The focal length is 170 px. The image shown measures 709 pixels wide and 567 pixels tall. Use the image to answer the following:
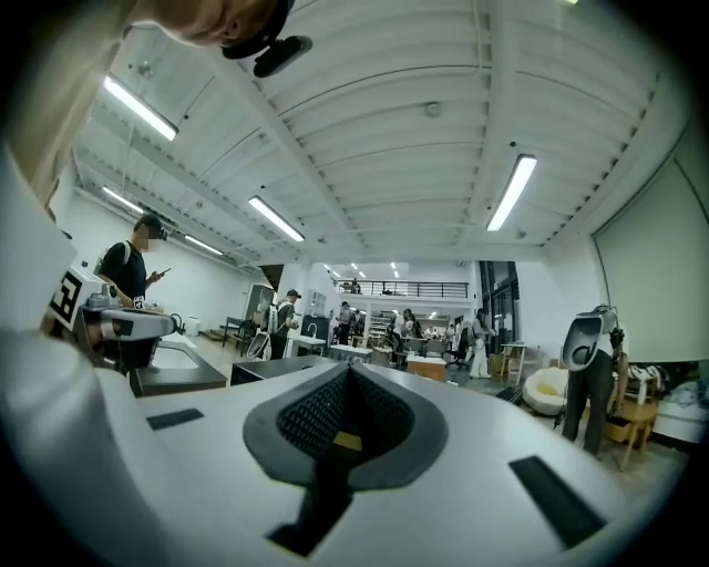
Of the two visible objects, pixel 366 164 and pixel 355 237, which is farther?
pixel 355 237

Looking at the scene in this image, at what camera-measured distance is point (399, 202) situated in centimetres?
219.8

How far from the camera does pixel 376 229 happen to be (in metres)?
2.610

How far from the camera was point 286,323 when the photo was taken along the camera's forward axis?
2.535 m

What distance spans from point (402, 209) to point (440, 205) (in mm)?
551

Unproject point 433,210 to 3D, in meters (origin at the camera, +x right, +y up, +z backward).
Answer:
(1.168, 1.023, -2.247)

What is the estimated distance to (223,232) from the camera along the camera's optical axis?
352.5cm

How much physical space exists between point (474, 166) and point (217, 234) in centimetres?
548.2

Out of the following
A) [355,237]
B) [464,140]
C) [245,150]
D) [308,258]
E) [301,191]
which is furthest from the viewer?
[308,258]

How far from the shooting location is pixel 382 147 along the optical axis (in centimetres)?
145.0

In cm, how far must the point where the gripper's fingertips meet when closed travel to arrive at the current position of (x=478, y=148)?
215.2

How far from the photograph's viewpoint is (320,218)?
2.822 meters

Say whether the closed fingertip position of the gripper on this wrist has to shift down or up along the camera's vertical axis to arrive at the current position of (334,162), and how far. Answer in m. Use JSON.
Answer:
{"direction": "up", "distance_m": 1.414}

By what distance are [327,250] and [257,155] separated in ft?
8.308

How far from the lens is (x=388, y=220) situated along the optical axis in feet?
8.714

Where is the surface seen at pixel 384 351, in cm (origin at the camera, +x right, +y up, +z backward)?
(60.0, -144.1, -316.7)

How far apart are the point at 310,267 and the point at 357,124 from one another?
322.2cm

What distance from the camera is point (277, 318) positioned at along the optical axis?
2584 mm

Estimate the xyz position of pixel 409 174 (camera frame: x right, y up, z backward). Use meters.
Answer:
(0.639, 1.240, -1.726)

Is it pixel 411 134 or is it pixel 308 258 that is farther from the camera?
pixel 308 258

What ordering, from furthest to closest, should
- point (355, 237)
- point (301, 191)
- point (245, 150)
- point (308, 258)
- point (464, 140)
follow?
point (308, 258), point (355, 237), point (301, 191), point (245, 150), point (464, 140)

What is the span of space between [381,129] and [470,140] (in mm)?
874

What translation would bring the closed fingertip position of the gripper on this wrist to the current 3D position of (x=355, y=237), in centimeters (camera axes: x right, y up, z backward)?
(0.8, 83.5, -292.5)

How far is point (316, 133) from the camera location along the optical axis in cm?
134.5

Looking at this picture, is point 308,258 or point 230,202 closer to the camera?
point 230,202

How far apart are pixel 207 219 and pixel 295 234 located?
2436 millimetres

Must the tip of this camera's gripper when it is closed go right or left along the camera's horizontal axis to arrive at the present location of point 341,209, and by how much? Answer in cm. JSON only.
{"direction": "left", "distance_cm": 19.7}
